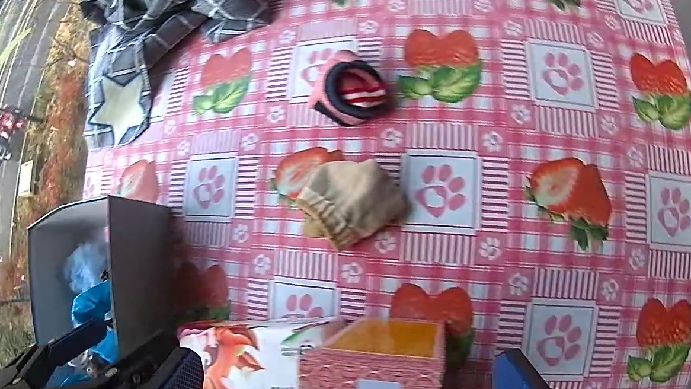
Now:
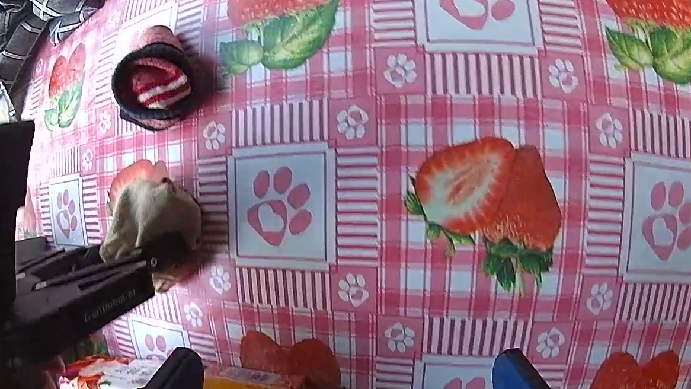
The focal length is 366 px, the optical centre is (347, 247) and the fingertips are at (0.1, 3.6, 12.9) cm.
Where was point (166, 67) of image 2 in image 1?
[371, 80]
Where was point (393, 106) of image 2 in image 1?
[517, 134]
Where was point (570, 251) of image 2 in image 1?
[617, 228]
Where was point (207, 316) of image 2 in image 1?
[366, 273]
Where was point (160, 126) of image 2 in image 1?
[351, 122]
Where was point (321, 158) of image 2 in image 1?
[472, 161]
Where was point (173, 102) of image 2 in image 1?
[372, 106]
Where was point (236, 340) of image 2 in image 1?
[389, 293]
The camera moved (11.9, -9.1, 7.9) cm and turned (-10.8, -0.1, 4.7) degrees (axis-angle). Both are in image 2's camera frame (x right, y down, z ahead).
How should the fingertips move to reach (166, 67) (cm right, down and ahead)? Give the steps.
In image 1: (371, 80)
Lens distortion: too large to triangulate
Depth ≈ 18.6 cm
Right of the camera ≈ -11.1 cm
Down from the camera ≈ -11.1 cm
From the fingertips = (right, down, depth) − fingertips = (-11.1, -11.1, 18.6) − (0.1, 3.6, 12.9) = (-11.2, -14.7, 5.7) cm
Between the fingers? no
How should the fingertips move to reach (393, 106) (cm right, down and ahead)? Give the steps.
In image 1: (517, 134)
Lens distortion: too large to triangulate
Depth ≈ 19.1 cm
Right of the camera ≈ 2.6 cm
Down from the camera ≈ -7.8 cm
From the fingertips = (right, down, depth) − fingertips = (2.6, -7.8, 19.1) − (0.1, 3.6, 12.9) = (2.5, -11.4, 6.2) cm
Between the fingers? no
